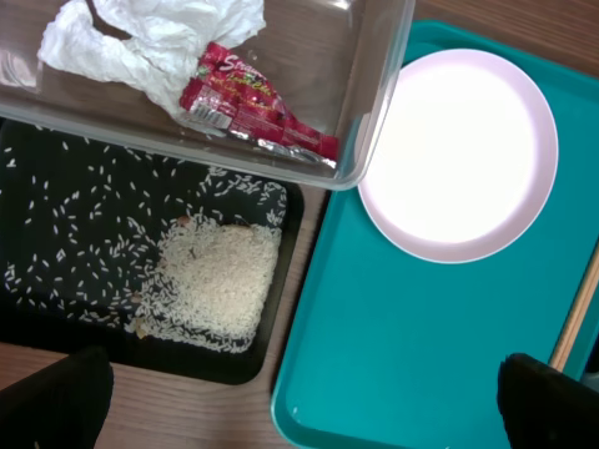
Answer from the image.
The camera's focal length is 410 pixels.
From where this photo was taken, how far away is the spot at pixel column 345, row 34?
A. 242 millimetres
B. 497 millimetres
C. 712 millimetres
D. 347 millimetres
D
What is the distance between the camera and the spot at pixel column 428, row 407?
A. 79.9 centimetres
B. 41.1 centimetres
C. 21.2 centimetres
B
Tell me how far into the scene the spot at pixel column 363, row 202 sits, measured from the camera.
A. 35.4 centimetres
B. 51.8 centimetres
A
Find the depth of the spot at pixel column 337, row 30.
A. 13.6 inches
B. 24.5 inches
A
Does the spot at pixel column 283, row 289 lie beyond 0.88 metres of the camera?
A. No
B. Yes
A
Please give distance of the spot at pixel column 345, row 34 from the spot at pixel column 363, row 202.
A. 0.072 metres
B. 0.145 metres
B
